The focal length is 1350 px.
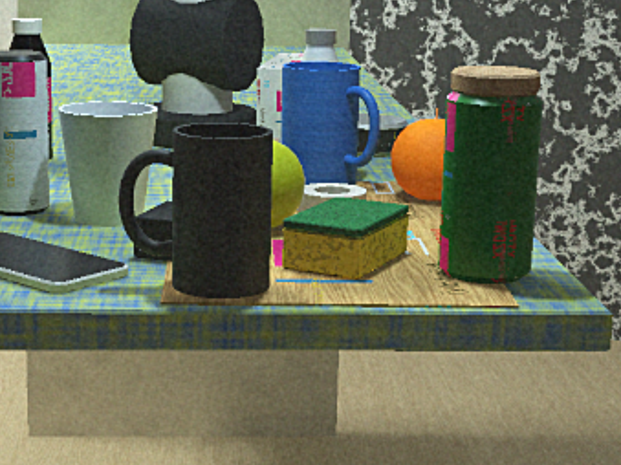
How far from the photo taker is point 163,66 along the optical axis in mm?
1458

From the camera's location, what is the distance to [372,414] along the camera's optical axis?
284.0 cm

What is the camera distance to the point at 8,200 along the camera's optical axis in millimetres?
1118

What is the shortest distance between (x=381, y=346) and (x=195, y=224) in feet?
0.484

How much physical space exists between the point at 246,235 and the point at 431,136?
13.20 inches

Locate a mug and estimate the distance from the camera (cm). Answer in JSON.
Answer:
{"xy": [326, 119], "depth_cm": 123.6}

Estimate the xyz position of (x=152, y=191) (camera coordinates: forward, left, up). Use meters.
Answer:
(1.236, 0.145, 0.038)

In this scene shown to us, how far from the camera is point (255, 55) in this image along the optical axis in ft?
4.906

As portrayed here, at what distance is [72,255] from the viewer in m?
0.973

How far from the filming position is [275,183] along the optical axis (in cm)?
105.3

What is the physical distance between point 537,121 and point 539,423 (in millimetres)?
1969

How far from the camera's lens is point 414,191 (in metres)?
1.198

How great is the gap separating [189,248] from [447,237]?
0.187m

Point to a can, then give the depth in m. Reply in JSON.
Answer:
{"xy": [15, 132], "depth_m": 1.105}

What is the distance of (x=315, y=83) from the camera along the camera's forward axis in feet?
4.028

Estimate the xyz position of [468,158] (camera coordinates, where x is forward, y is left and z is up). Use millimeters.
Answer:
(931, -108, 51)
